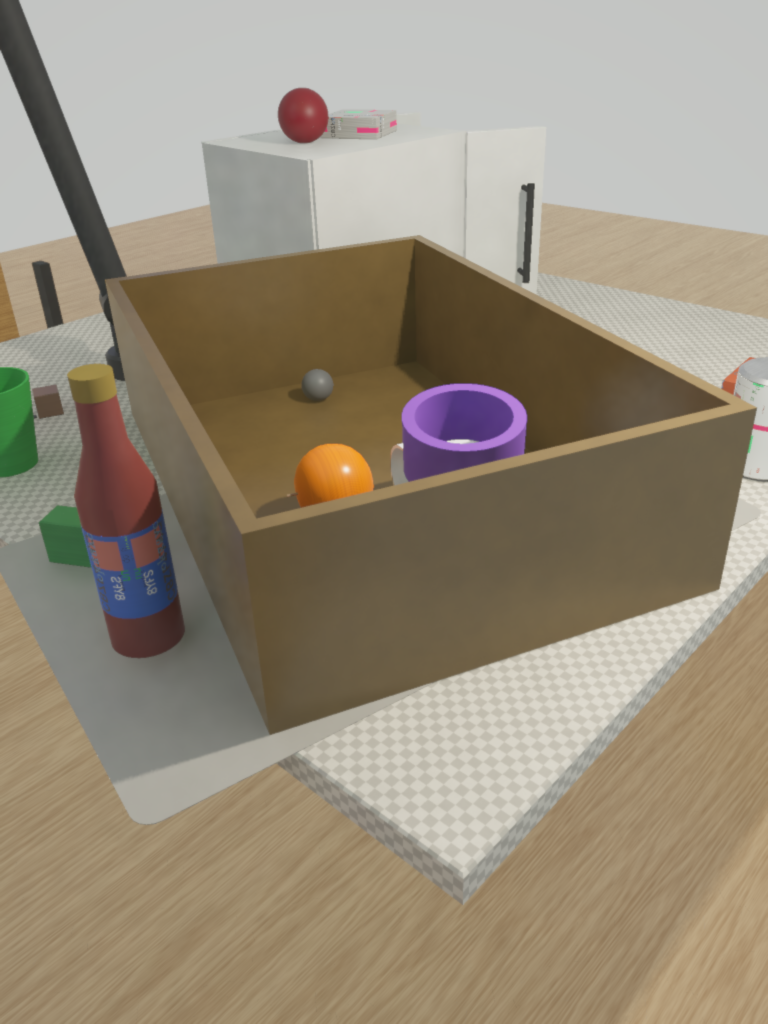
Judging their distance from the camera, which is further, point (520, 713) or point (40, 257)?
point (40, 257)

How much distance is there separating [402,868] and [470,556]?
0.99 m

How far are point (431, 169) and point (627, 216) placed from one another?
444.0 cm

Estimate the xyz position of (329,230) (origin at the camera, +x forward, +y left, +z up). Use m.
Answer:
(1.096, 0.069, 0.354)

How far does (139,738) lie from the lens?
0.62 m

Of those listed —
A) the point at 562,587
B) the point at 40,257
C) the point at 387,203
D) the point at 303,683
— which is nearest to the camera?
the point at 303,683

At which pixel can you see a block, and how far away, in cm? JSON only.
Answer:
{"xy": [47, 401], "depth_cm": 108.3}

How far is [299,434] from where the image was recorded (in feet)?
3.35

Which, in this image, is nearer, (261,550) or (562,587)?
(261,550)

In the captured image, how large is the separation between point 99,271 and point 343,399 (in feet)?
1.16

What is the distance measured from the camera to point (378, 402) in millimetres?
1090

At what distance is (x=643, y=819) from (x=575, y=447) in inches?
43.60

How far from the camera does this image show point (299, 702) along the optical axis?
2.012ft

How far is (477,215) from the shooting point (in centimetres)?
125.0

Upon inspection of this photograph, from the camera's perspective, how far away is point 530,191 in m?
1.21

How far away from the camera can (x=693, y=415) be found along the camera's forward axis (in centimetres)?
64.8

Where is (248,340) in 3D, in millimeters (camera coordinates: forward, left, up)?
(1093, 170, 215)

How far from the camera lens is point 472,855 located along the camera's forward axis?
52.8 centimetres
